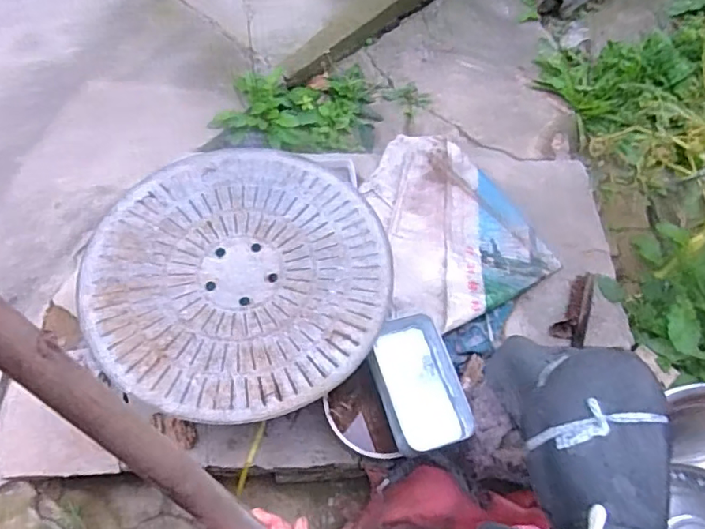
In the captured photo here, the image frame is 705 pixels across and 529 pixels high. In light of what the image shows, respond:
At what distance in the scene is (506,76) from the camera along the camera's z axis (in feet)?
4.655

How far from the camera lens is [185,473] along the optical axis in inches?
13.85

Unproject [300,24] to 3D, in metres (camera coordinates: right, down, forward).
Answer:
(-0.132, -0.605, 1.382)

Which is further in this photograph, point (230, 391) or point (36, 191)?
point (36, 191)

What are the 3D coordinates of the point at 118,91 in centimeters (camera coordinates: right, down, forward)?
(-57.9, -42.8, 135.1)

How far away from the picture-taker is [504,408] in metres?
0.784

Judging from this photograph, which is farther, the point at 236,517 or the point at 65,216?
the point at 65,216

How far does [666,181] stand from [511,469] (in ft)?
2.636

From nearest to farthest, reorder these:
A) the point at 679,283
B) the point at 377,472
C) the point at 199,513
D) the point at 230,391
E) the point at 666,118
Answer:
1. the point at 199,513
2. the point at 230,391
3. the point at 377,472
4. the point at 679,283
5. the point at 666,118

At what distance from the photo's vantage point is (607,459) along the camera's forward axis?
53.2 cm

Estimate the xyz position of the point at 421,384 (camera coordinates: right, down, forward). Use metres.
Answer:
(0.117, 0.203, 0.924)

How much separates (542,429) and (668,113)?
3.032 feet

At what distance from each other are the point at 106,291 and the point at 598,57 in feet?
4.406

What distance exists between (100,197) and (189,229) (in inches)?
14.36

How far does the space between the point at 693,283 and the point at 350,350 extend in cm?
72.7

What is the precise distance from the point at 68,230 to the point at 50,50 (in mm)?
555

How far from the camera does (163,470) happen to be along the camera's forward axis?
34.0cm

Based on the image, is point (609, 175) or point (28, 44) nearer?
point (609, 175)

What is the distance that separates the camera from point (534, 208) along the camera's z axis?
1221 millimetres

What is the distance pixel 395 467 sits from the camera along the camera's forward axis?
36.17 inches

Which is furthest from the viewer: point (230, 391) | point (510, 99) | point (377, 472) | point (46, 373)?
point (510, 99)

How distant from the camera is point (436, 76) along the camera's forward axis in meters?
1.415

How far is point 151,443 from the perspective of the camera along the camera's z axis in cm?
33.1
